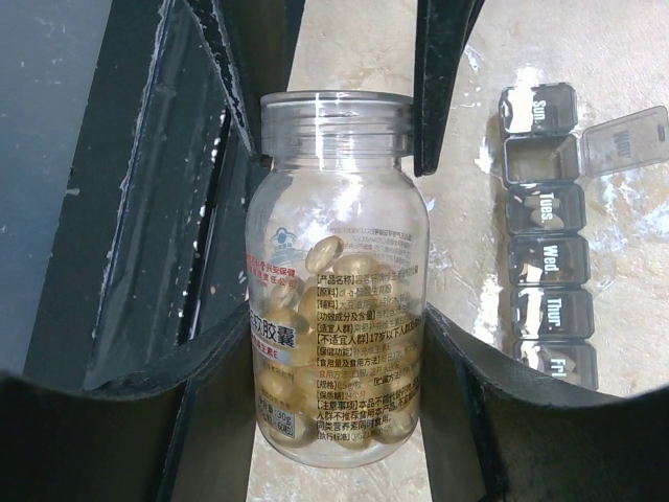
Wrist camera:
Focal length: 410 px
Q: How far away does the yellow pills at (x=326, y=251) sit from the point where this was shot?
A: ~3.7 inches
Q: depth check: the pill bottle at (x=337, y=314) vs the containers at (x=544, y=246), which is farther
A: the containers
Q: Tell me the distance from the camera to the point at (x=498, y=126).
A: ~10.0 inches
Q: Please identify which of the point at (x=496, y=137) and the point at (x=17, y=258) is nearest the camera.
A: the point at (x=496, y=137)
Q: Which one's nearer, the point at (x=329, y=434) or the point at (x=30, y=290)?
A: the point at (x=329, y=434)
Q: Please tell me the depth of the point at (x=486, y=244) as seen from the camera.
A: ~9.7 inches
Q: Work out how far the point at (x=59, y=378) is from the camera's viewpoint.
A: ~11.2 inches
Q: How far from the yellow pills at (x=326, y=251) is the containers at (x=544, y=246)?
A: ~6.6 inches
